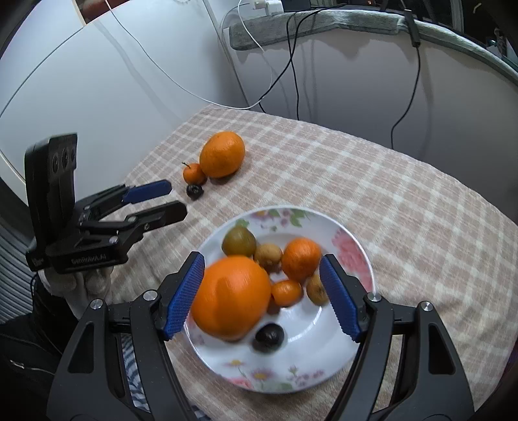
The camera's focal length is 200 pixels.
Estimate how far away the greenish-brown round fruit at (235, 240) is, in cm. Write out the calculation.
Physical size ≈ 3.2 cm
Opposite edges: (223, 239), (256, 242)
Size in pixels = √((256 - 223)² + (242 - 239)²) = 33 px
Depth = focal length × physical size / size in pixels = 200 × 3.2 / 33 = 19.4 cm
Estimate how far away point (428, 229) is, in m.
0.17
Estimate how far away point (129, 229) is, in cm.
12.7
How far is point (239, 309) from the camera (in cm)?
13.0
